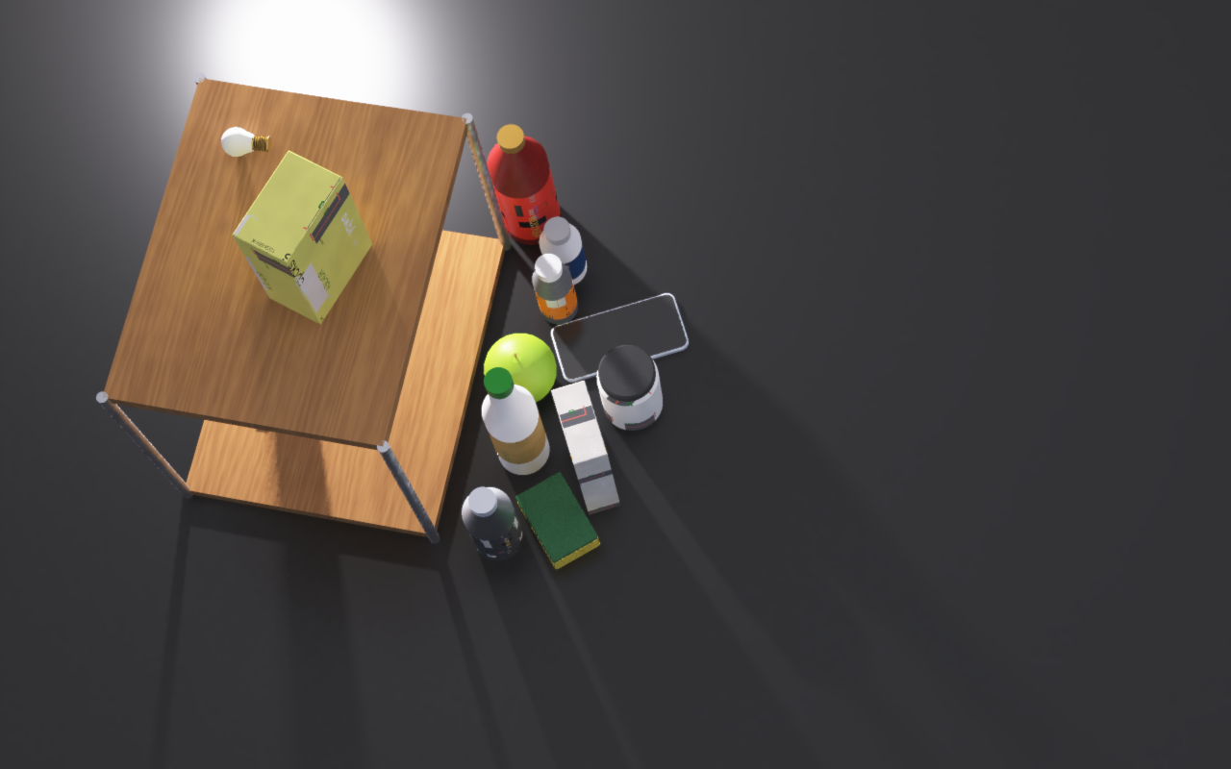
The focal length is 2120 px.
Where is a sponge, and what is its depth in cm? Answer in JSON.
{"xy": [558, 520], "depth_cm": 237.7}
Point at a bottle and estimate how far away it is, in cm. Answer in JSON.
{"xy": [565, 246], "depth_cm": 242.9}
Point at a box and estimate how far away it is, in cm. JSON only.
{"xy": [586, 447], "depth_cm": 224.5}
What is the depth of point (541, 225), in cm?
249.3
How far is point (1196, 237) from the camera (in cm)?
247.3
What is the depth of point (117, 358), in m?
2.17
